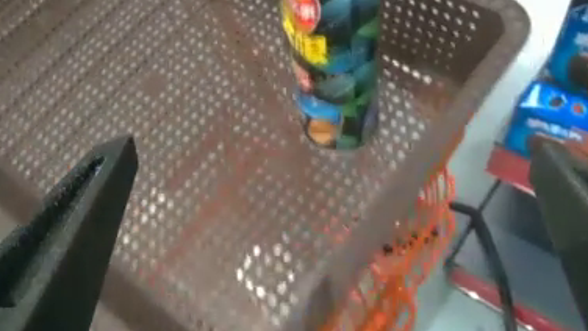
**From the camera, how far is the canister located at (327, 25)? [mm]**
301mm

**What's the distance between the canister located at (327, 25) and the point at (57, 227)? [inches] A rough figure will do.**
9in

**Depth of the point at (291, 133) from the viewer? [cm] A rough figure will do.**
46cm

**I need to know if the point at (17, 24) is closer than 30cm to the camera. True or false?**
false

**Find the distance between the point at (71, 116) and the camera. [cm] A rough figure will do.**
50cm

